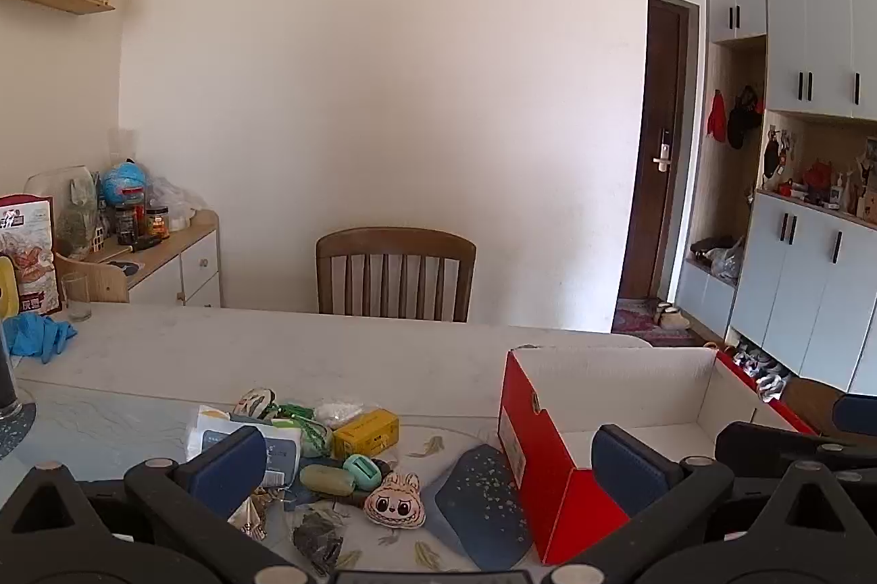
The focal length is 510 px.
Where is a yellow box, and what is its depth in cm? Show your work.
Position in the image: (373, 431)
Edge pixels: (333, 452), (399, 420)
Apparent size = √((399 - 333)² + (452 - 420)²) = 73 px
Real size ≈ 7.9 cm
Distance = focal length · real size / apparent size = 510 · 7.9 / 73 = 55.2 cm
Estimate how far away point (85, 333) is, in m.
0.723
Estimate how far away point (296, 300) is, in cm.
154.6
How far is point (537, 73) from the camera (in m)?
1.359
